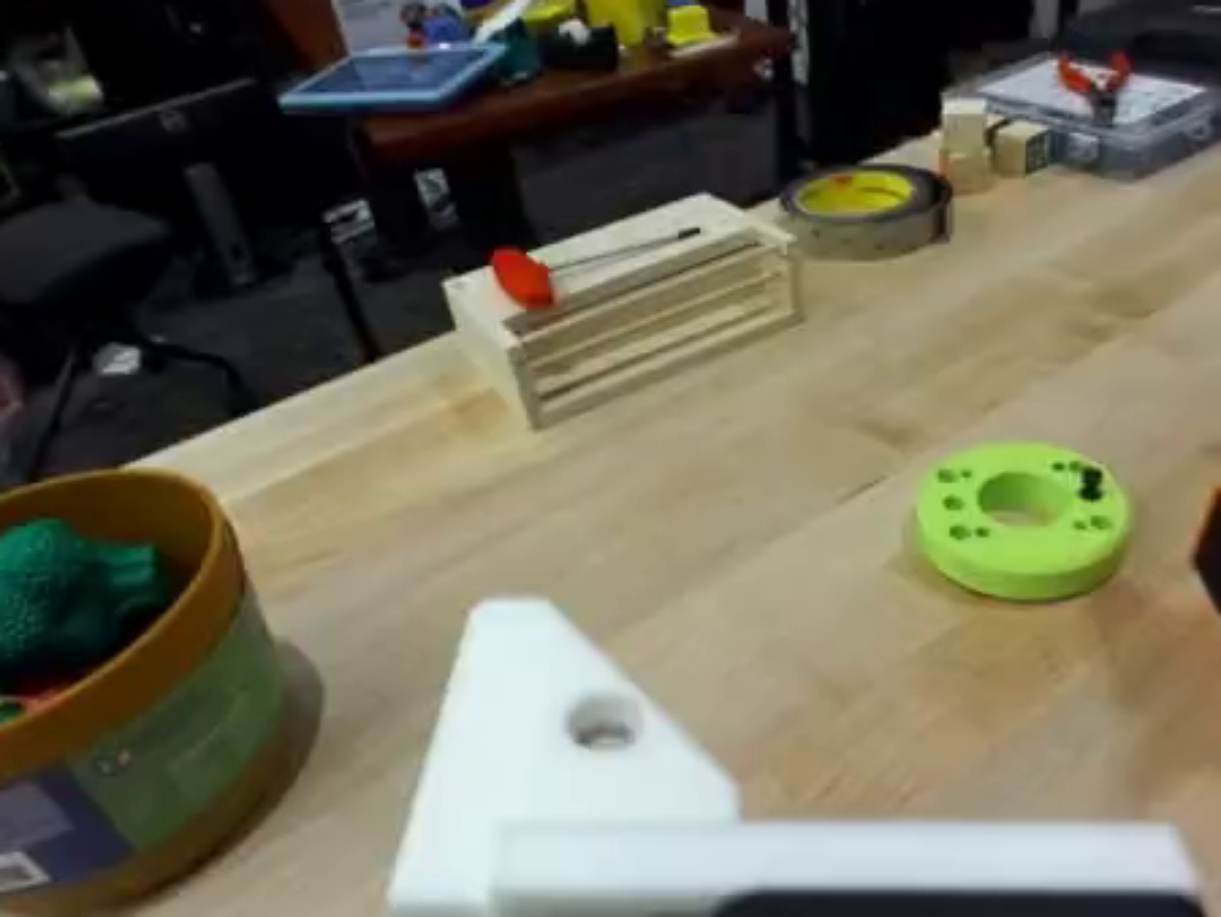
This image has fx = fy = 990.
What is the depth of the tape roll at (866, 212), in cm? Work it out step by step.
Physical span ≈ 11.0 cm
Opposite edges: (787, 221), (951, 202)
Apparent span = √((951 − 787)² + (221 − 202)²) = 165 px
Distance = focal length × physical span ÷ apparent span = 990 × 11.0 ÷ 165 = 66.0 cm
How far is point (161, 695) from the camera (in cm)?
30.5
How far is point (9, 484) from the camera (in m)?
2.241
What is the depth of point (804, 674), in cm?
38.3
